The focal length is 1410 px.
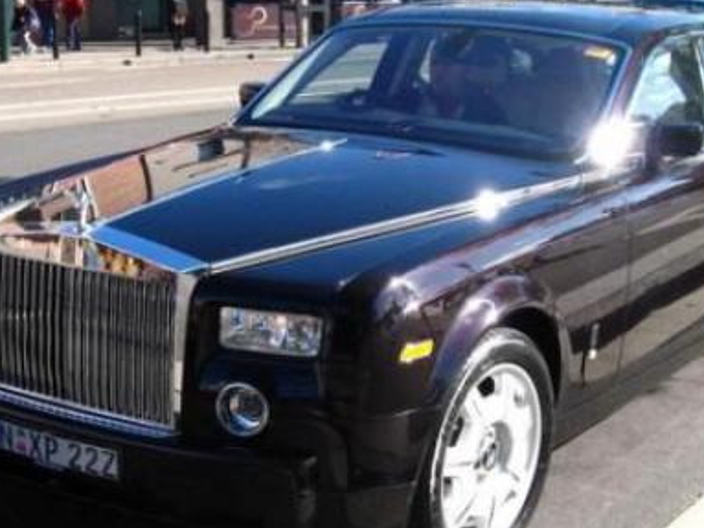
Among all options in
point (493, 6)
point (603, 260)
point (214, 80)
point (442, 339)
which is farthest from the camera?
point (214, 80)

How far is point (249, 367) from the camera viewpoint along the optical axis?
151 inches

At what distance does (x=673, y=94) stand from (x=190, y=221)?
7.93ft

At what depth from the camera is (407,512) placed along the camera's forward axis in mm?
3962

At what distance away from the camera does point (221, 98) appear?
20017 mm

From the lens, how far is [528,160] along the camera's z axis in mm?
5051

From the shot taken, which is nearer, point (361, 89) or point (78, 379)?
point (78, 379)

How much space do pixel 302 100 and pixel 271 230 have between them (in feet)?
5.77

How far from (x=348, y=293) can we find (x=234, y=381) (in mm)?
388

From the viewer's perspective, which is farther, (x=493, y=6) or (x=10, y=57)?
(x=10, y=57)

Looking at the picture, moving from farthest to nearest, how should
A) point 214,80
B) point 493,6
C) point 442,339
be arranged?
1. point 214,80
2. point 493,6
3. point 442,339

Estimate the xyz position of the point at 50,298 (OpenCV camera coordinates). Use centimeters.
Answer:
(-87, 10, 408)

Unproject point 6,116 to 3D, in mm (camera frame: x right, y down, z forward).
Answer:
(-4194, -1786, 17176)

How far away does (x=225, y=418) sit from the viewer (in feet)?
12.6

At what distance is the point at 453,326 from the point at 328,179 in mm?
871

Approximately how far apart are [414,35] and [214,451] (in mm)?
2483

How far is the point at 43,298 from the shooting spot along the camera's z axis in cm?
410

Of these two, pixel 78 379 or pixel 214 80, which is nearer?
pixel 78 379

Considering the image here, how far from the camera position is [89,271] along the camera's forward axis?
13.1 feet

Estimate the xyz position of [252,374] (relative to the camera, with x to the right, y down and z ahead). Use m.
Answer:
(-0.27, 0.30, 3.82)

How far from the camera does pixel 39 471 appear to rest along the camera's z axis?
412 centimetres

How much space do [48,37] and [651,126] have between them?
89.0 ft

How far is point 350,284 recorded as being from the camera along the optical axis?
3830 millimetres
